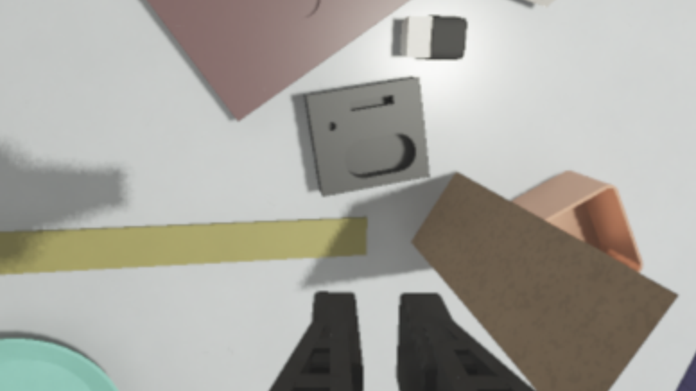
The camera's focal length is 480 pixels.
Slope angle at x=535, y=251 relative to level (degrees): 90
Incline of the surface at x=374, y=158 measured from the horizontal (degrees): 0
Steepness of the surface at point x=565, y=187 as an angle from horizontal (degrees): 90
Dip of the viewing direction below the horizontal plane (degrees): 71
